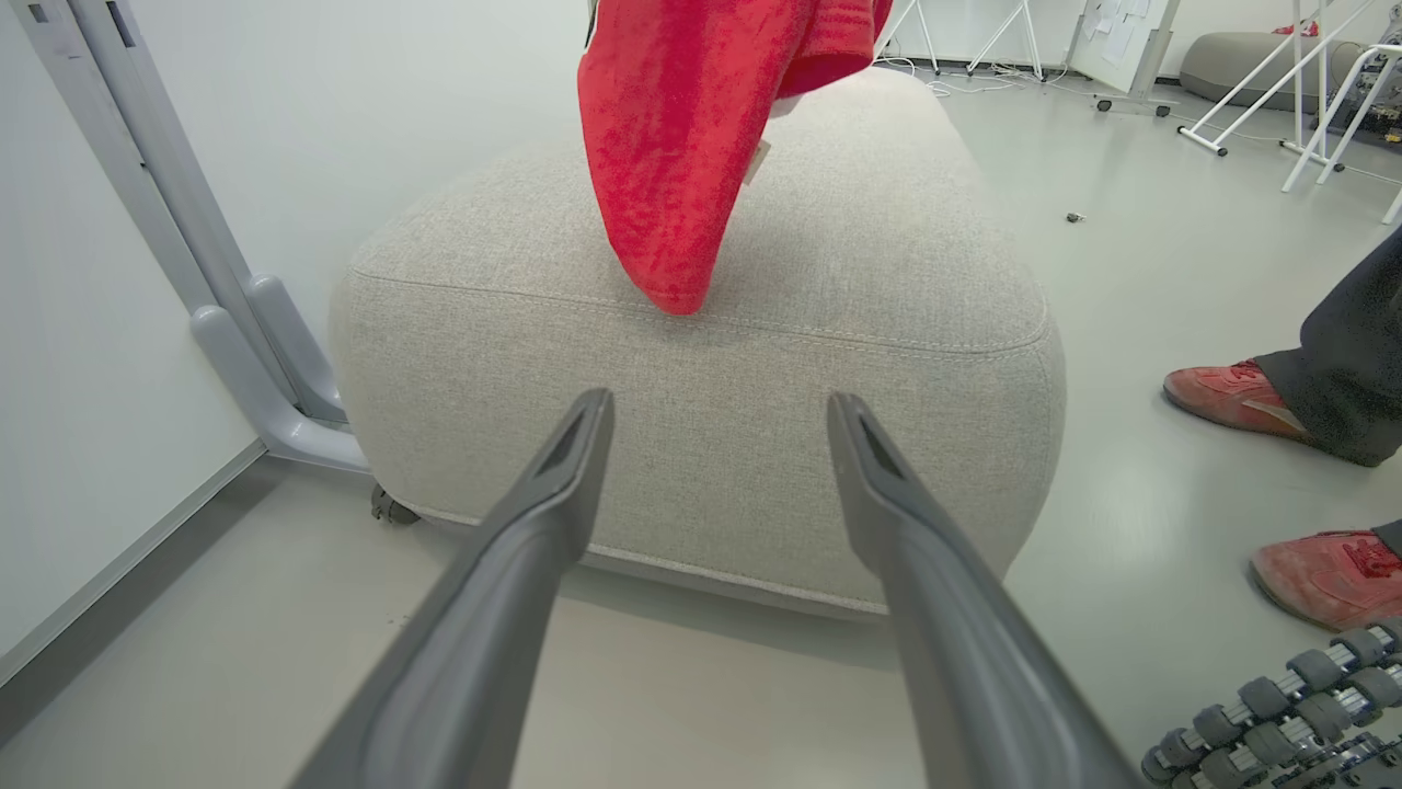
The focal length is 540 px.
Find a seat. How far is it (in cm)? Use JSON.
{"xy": [702, 439], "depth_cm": 34.4}
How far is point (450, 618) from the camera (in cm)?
6.1
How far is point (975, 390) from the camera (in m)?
0.311
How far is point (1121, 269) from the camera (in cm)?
108.5
